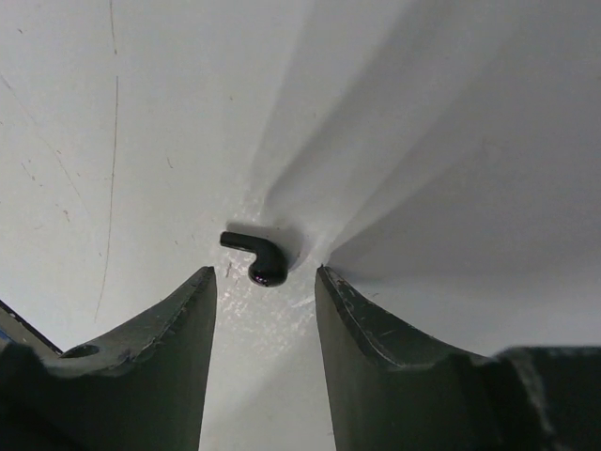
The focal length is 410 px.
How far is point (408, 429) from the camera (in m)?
0.058
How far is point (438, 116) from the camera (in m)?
0.103
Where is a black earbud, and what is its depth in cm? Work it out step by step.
Position in the image: (268, 272)
Edges: (239, 234), (282, 283)
Apparent size = sqrt((282 - 239)^2 + (283 - 234)^2) = 65 px
Physical size ≈ 2.5 cm
Distance = focal length * physical size / apparent size = 410 * 2.5 / 65 = 15.8 cm
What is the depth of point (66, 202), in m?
0.213
